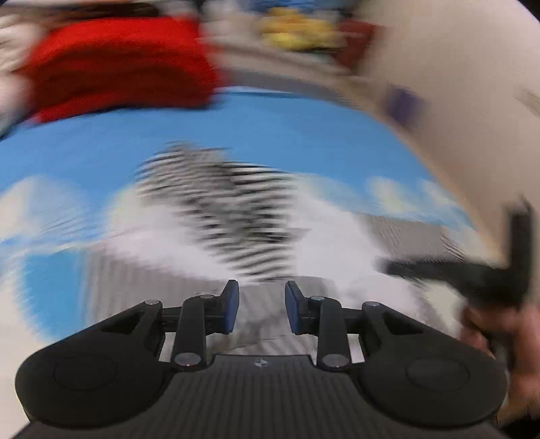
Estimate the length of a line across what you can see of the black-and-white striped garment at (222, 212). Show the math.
Actual size ≈ 15.7 cm
Edges: (199, 241), (261, 166)
Size in the image = √((261 − 199)² + (241 − 166)²) = 97 px
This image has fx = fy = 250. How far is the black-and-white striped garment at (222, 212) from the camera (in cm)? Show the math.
Depth = focal length × actual size / size in the image = 250 × 15.7 / 97 = 40.5 cm
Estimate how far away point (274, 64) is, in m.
1.085
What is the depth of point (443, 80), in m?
0.944
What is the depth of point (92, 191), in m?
0.371
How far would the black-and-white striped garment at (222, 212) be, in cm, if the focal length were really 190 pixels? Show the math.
Depth = focal length × actual size / size in the image = 190 × 15.7 / 97 = 30.8 cm
